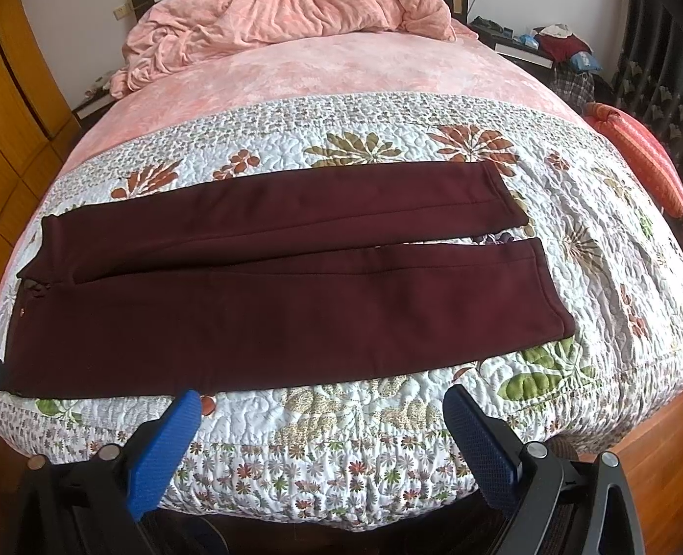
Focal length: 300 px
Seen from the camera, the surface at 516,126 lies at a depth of 500 millimetres.
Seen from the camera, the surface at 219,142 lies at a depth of 488 millimetres.
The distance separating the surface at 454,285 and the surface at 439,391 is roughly 115 millimetres.
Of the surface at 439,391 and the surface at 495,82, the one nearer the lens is the surface at 439,391.
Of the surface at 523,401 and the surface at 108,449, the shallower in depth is the surface at 108,449.
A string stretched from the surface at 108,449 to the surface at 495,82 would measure 1012 millimetres.
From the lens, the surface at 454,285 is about 307 millimetres away.
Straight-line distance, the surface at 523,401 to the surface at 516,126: 551 millimetres.
